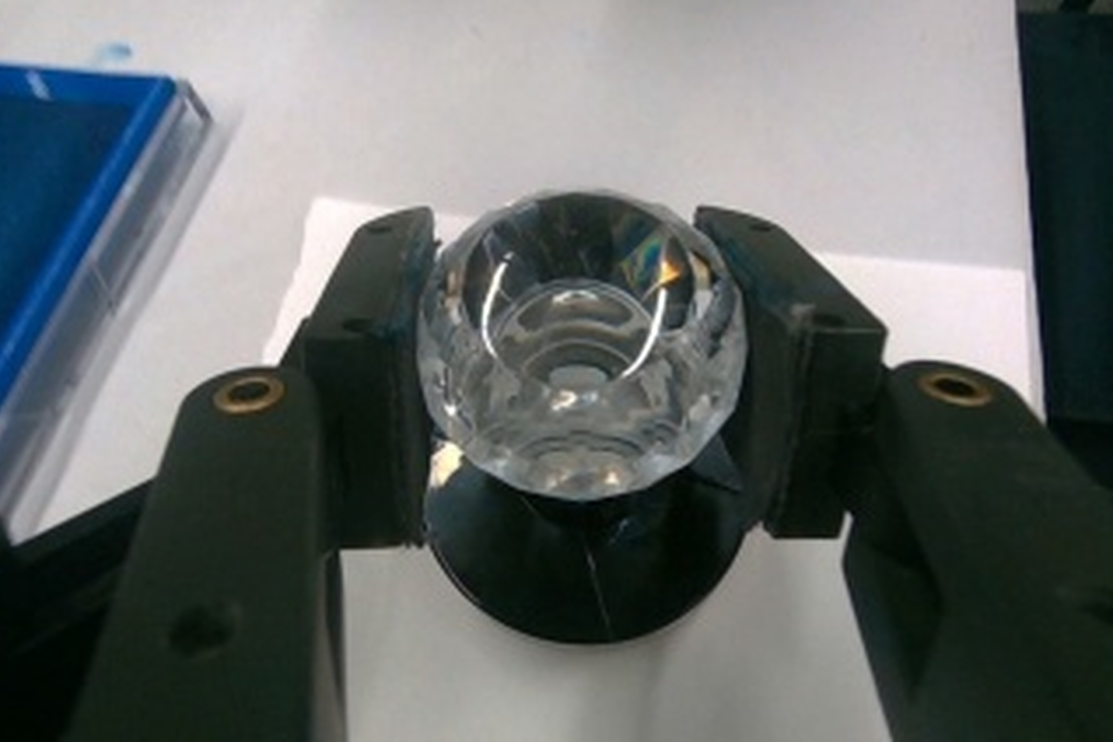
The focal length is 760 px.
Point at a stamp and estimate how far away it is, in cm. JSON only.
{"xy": [582, 362], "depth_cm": 8.4}
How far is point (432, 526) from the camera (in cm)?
10.3
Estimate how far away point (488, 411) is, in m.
0.081
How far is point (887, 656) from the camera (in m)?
0.073
